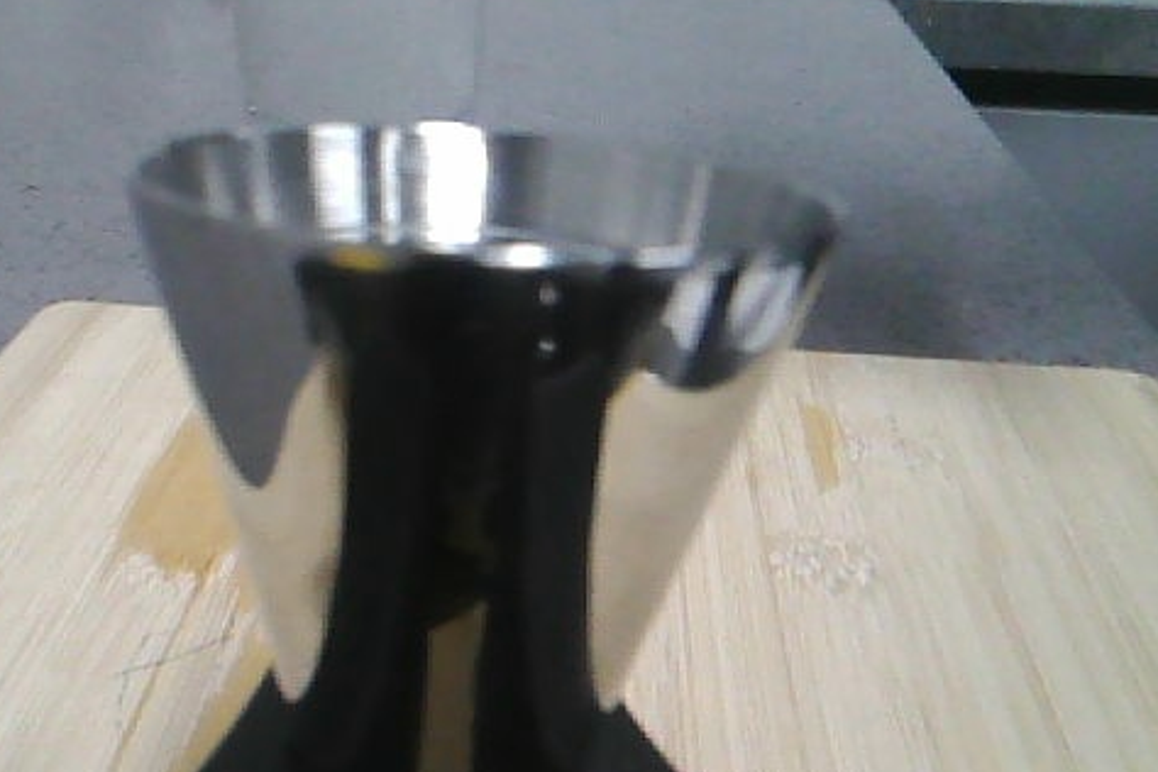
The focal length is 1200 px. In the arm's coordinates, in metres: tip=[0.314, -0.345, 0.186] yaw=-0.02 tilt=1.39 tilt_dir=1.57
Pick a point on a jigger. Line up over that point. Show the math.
Jigger: at (475, 350)
Where the gripper would land: (431, 730)
Gap right in the image: about 0.004 m
Gap up in the image: about -0.031 m (measured parallel to the ground, though from here the point appears above the landing spot)
Image right, in the arm's axes = (cos(yaw), sin(yaw)) = (cos(-0.02), sin(-0.02)) = (1.000, -0.020)
Image up, in the arm's axes = (-sin(yaw), cos(yaw)) = (0.020, 1.000)
Move = gap right * image right + gap up * image up = 0.004 * (1.000, -0.020) + (-0.031) * (0.020, 1.000) = (0.003, -0.031) m
New position = tip + move = (0.314, -0.345) + (0.003, -0.031) = (0.317, -0.376) m
Distance to move = sqrt(0.003^2 + (-0.031)^2) = 0.031 m
Lined up to begin with (within 0.02 m)? 0.031 >= 0.02, so no
